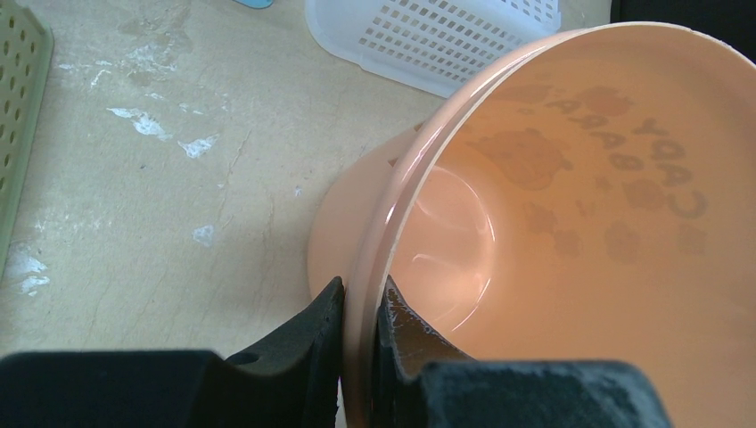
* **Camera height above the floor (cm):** 33.1
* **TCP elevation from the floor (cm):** 19.8
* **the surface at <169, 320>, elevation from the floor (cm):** 0.0
